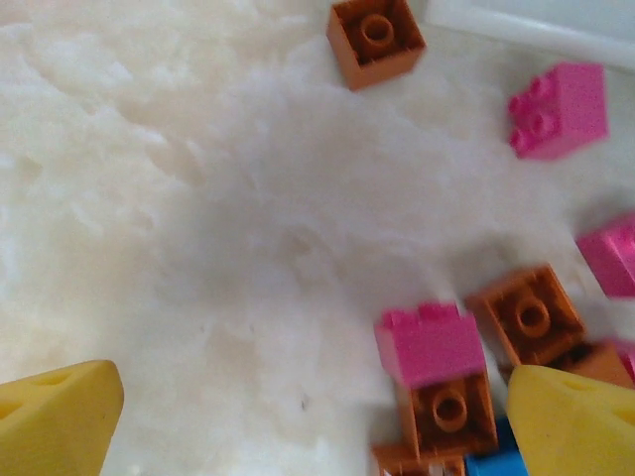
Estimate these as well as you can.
(1) To move the pink brick near (559, 116) closer to the middle of the picture, which way would it have to go, right or left?
Solution: left
(2) If the pink brick near (559, 116) were mistakenly moved to exactly where the orange-brown lego near (373, 35) is, would it shift to the left or right?
Solution: left
(3) Rotate this image 180 degrees: would the orange-brown lego near (373, 35) then appear lower than the pink brick near (559, 116)?
Solution: yes
(4) If the picture loses rows of pixels from its bottom, does the orange-brown lego near (373, 35) outlast the pink brick near (559, 116)?
Solution: yes
